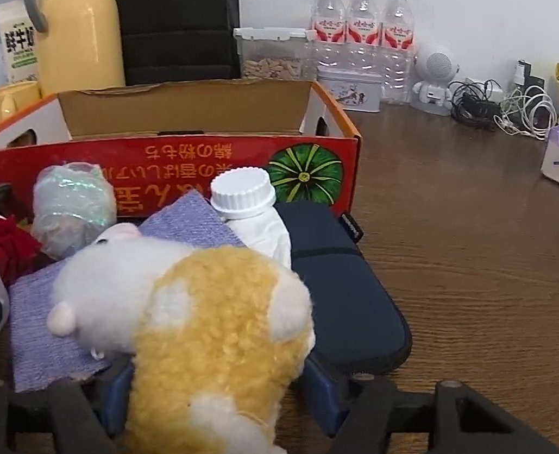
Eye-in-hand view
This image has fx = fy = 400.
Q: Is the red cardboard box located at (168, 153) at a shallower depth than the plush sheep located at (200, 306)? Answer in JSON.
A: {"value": false}
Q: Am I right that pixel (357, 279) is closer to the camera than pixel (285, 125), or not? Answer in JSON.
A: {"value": true}
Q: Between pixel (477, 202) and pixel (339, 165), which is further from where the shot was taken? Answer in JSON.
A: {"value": "pixel (477, 202)"}
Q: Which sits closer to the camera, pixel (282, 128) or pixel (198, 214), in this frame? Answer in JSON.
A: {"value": "pixel (198, 214)"}
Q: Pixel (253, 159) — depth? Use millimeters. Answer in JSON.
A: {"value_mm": 269}
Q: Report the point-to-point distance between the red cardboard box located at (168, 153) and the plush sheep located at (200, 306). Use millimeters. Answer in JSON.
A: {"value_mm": 172}
